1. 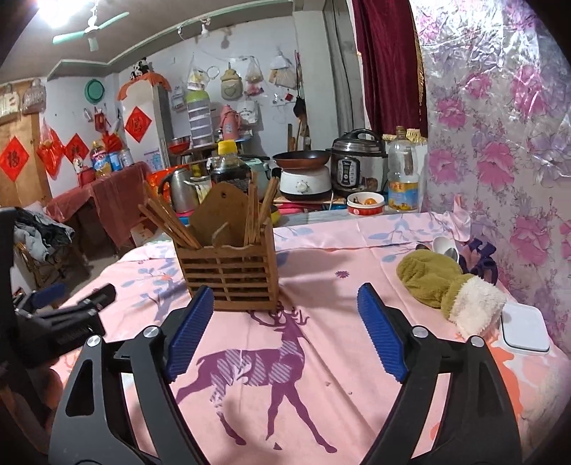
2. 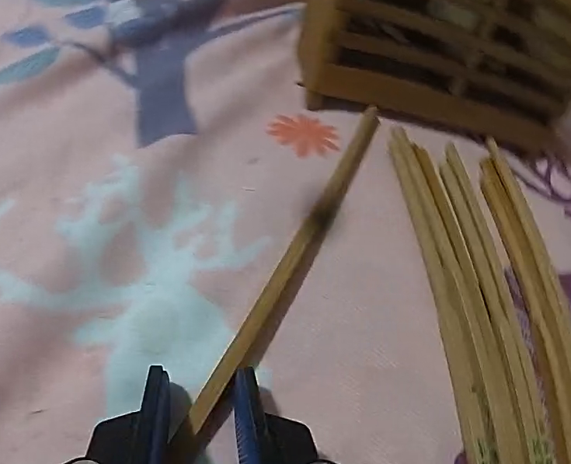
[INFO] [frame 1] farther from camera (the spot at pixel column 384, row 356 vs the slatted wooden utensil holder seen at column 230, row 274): The slatted wooden utensil holder seen at column 230, row 274
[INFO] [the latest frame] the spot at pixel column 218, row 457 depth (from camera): 11 cm
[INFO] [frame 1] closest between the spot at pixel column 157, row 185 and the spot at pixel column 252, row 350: The spot at pixel column 252, row 350
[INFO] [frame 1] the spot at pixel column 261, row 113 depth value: 218 cm
